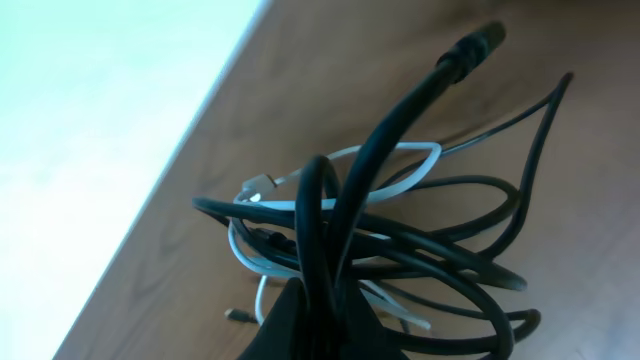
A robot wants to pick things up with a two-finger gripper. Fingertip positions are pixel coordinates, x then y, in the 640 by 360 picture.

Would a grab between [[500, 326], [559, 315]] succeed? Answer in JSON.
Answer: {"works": true}

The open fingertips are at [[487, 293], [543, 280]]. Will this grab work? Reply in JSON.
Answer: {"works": false, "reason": "misses"}

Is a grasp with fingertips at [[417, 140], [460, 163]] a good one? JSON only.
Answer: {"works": true}

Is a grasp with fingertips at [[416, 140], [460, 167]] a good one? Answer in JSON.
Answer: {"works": true}

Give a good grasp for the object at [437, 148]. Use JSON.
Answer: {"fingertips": [[406, 139], [456, 162]]}

